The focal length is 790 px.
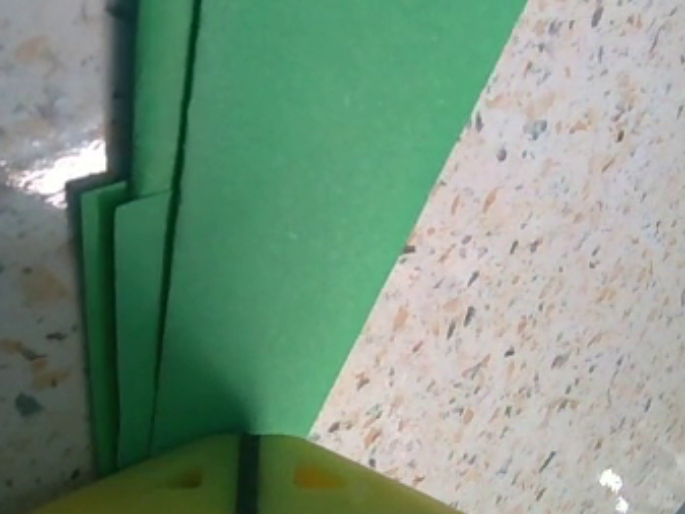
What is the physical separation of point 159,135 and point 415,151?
0.114 feet

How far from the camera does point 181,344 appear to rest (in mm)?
78

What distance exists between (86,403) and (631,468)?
0.180 metres

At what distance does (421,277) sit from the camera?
0.111 meters

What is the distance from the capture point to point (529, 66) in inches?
4.30

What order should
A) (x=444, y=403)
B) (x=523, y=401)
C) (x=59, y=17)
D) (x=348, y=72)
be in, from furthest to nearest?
1. (x=523, y=401)
2. (x=444, y=403)
3. (x=348, y=72)
4. (x=59, y=17)

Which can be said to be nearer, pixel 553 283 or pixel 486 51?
pixel 486 51

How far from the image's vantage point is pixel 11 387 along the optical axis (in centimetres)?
6.8

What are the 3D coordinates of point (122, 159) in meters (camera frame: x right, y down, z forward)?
(-0.019, -0.008, 0.067)

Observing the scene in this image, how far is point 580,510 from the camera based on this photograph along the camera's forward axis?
20.5 centimetres

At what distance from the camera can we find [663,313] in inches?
7.56

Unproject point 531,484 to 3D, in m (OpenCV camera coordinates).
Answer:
(0.038, 0.046, 0.173)

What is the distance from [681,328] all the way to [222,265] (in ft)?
0.527

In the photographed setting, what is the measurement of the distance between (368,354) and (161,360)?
0.038 meters

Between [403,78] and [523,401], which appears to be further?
[523,401]

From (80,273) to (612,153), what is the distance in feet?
0.328

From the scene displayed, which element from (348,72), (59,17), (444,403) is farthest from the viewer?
(444,403)

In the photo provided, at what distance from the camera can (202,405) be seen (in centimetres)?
8.4

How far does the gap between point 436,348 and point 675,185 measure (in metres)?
0.074

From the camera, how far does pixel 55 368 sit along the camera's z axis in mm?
71

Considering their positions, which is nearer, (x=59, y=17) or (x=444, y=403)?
(x=59, y=17)

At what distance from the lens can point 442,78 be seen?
0.089 m

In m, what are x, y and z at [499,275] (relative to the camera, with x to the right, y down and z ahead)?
(0.024, 0.003, 0.127)
